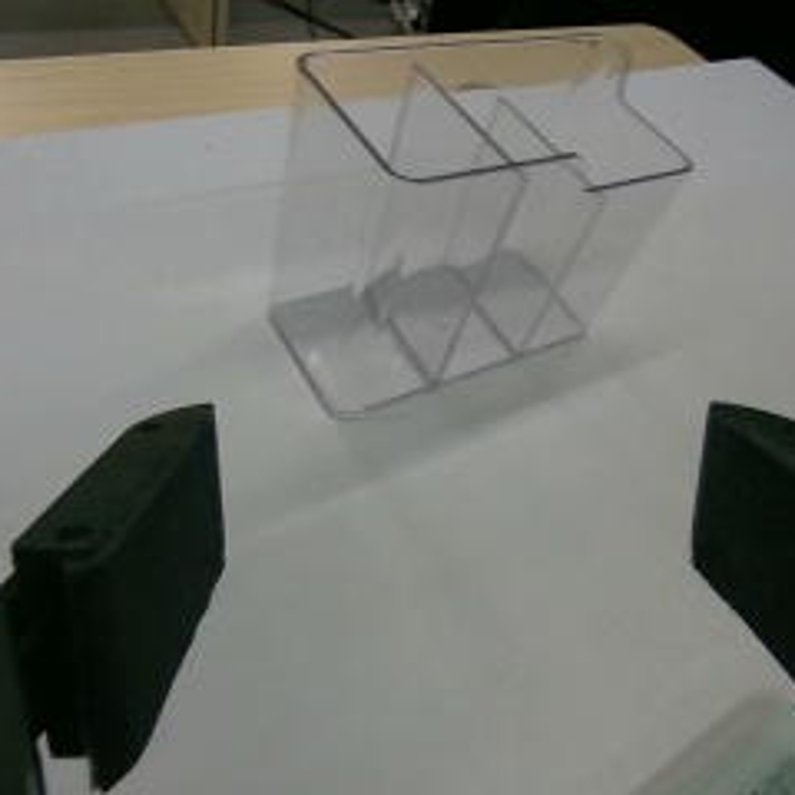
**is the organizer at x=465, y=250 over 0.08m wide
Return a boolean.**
True

